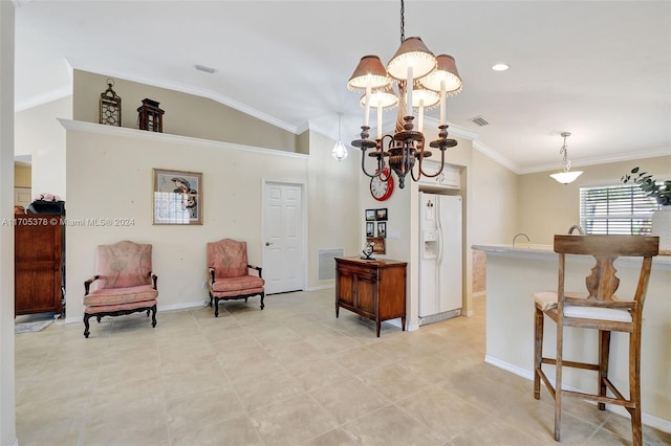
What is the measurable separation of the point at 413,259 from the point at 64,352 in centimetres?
393

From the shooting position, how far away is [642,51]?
2.51 meters

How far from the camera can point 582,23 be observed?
89.8 inches

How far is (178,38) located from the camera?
3488 millimetres

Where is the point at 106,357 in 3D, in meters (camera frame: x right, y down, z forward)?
(-2.25, 1.33, 2.92)

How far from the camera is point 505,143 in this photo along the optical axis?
5.07 meters

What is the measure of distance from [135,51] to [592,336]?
5699 mm

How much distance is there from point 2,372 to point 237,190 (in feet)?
12.6

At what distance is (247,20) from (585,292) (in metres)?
3.84

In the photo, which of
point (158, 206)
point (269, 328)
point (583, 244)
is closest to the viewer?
point (583, 244)

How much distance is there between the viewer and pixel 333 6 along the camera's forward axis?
2582 millimetres

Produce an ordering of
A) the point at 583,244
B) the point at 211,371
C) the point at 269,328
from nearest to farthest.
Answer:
1. the point at 583,244
2. the point at 211,371
3. the point at 269,328

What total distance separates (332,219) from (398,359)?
3609 mm

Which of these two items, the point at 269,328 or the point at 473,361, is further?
the point at 269,328

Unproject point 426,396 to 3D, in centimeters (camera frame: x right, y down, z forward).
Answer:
(69, 132, 227)

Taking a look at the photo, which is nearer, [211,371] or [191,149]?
[211,371]

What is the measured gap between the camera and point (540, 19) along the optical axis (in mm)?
2307

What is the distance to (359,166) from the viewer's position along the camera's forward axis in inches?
250

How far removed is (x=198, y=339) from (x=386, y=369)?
2.14 m

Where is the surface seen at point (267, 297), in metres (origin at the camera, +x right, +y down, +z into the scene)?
(-1.21, 1.34, 5.32)

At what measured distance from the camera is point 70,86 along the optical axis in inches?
191

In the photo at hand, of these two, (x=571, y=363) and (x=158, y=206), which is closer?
(x=571, y=363)

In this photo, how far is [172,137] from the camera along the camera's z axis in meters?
4.57
